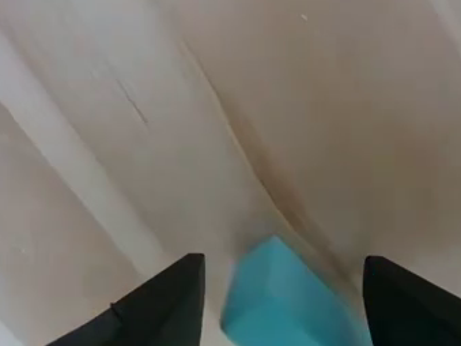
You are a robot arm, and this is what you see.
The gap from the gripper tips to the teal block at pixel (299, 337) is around 2.1 centimetres.
